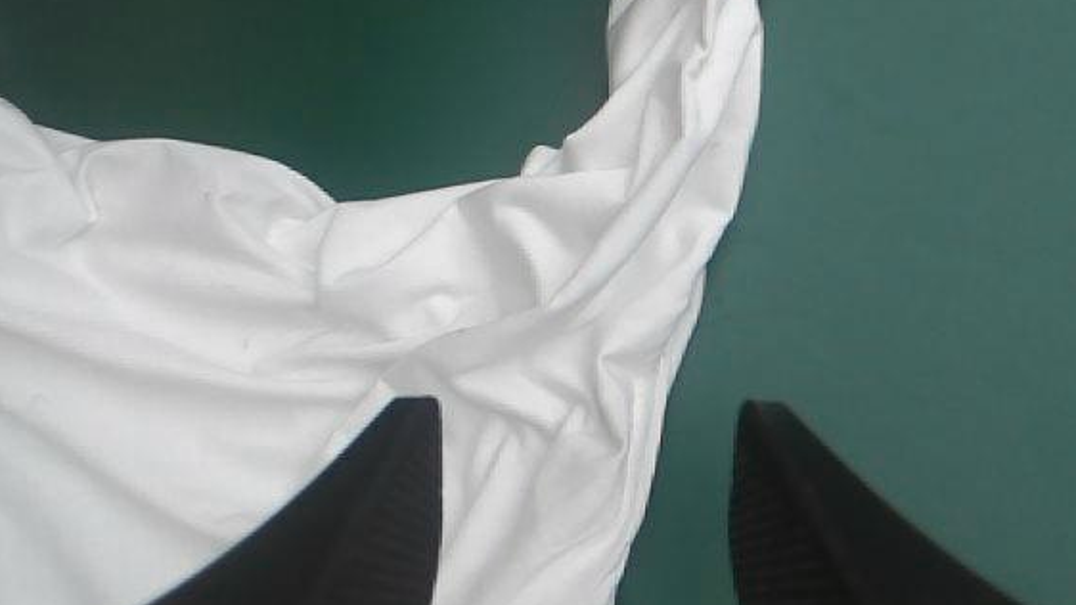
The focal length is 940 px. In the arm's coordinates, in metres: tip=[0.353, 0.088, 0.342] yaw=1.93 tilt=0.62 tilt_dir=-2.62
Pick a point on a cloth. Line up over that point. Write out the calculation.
Cloth: pixel (192, 324)
Spot straight below the gripper: (645, 463)
Gap right in the picture ≈ -0.190 m
Gap up in the picture ≈ 0.052 m
Picture right, in the arm's axes = (cos(yaw), sin(yaw)) = (cos(1.93), sin(1.93)) = (-0.352, 0.936)
Picture up, in the arm's axes = (-sin(yaw), cos(yaw)) = (-0.936, -0.352)
Move = gap right × picture right + gap up × picture up = -0.190 × (-0.352, 0.936) + 0.052 × (-0.936, -0.352) = (0.018, -0.196) m
Goal = tip + move = (0.353, 0.088) + (0.018, -0.196) = (0.371, -0.108) m
Distance to move = √(0.018² + (-0.196)²) = 0.197 m
Lined up before the move (within 0.02 m)? 0.197 ≥ 0.02, so no
